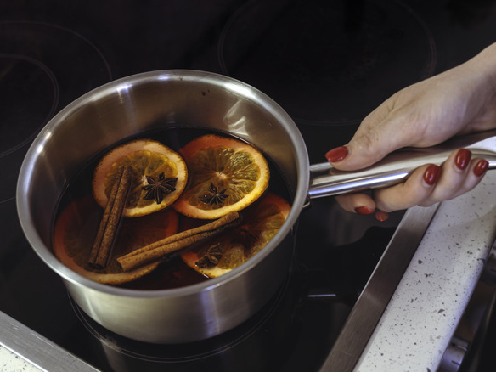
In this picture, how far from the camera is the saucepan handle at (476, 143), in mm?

approx. 478 millimetres

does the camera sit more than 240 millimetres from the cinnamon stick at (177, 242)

yes

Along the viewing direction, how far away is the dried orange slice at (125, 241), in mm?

approx. 470 millimetres

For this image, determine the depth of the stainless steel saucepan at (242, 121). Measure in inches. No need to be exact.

approx. 20 inches

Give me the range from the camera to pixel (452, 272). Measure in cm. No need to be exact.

approx. 47 centimetres

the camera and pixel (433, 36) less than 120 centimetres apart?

yes

